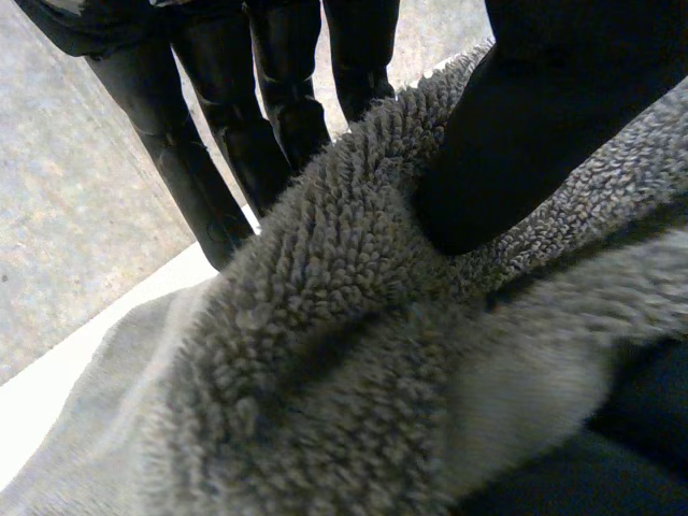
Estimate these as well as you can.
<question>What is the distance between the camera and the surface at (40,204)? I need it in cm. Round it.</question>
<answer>Roughly 50 centimetres from the viewpoint.</answer>
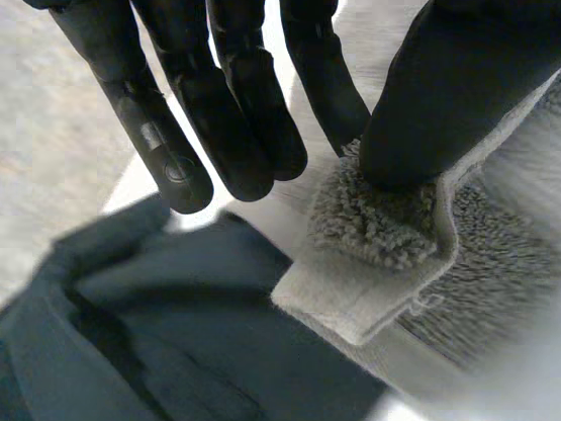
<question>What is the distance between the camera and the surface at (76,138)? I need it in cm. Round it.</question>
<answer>Roughly 63 centimetres from the viewpoint.</answer>
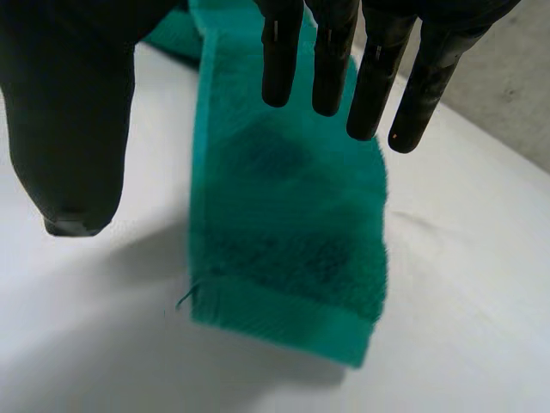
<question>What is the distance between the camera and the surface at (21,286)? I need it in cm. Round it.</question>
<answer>Roughly 14 centimetres from the viewpoint.</answer>
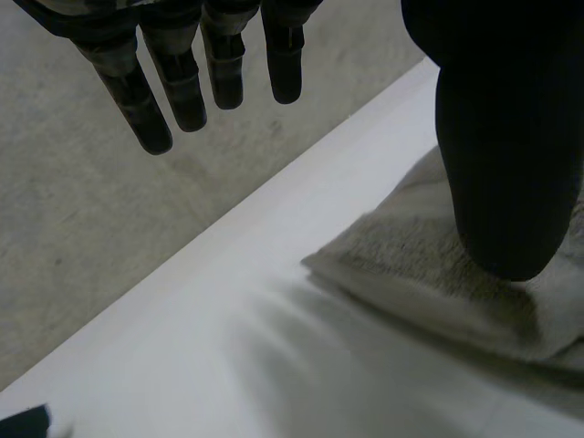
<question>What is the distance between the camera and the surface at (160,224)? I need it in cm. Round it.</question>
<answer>Roughly 59 centimetres from the viewpoint.</answer>
